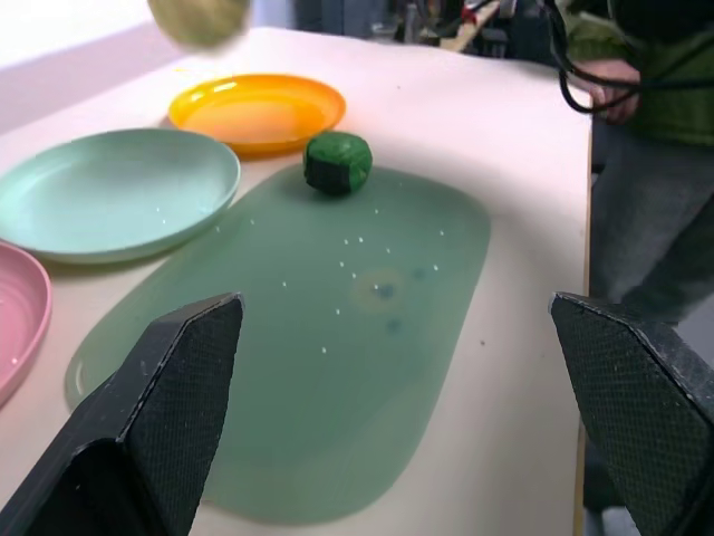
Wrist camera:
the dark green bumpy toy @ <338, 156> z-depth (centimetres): 35
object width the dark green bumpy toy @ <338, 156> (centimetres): 6
